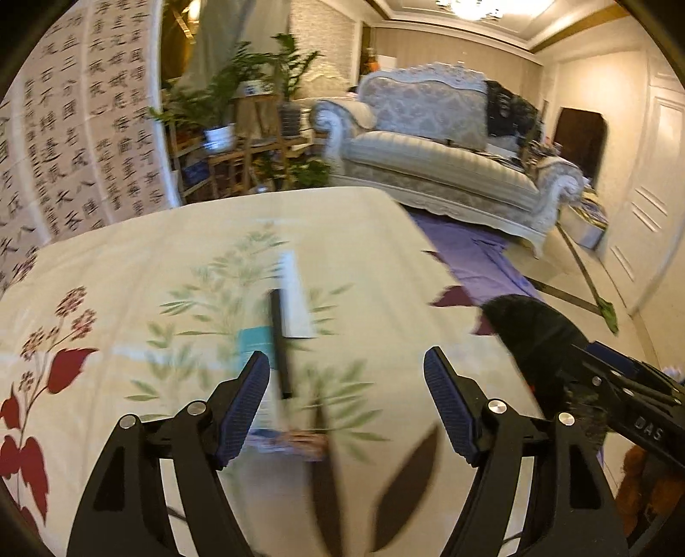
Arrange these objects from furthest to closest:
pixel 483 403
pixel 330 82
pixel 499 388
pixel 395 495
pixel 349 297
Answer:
pixel 330 82
pixel 349 297
pixel 499 388
pixel 395 495
pixel 483 403

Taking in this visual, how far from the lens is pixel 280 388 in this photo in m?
0.151

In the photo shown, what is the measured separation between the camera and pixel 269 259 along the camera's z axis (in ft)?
0.845

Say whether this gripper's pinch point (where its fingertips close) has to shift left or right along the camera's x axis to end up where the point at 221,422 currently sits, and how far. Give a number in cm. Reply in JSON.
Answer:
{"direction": "left", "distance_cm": 3.8}

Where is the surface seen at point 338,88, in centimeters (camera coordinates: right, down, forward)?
(-11.5, -292.7, 305.0)

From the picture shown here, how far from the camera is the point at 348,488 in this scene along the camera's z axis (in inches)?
4.55

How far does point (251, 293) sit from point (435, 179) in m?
1.556

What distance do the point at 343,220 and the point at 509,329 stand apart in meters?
0.308

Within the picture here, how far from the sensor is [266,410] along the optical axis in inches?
5.00

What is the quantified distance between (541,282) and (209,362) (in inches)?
66.93

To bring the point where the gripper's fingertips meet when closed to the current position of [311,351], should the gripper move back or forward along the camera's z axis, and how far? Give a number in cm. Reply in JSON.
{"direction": "forward", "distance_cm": 5.2}

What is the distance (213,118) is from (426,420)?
4.982 ft

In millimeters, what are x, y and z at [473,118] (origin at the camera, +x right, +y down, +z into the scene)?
(1004, -1336, 1572)

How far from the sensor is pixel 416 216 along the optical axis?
1644mm

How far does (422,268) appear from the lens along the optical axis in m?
0.256

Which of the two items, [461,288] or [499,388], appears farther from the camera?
[461,288]

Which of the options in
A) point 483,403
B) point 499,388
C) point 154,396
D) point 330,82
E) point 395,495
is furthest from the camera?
point 330,82

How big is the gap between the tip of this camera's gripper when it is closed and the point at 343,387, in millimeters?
45

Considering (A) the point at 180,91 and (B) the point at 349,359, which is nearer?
(B) the point at 349,359

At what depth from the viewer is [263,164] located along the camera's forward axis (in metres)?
1.343

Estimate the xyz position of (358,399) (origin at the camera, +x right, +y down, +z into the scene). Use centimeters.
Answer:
(0.8, 7.1, 15.8)

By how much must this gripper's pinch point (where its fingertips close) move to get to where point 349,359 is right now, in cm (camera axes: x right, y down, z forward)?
(0.3, 1.5, 4.9)

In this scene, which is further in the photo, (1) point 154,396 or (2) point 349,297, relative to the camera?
(2) point 349,297

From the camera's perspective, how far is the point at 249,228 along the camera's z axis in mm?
300

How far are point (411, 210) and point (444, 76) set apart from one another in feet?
4.345

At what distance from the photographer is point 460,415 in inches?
2.90

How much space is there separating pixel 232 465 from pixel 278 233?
0.796ft
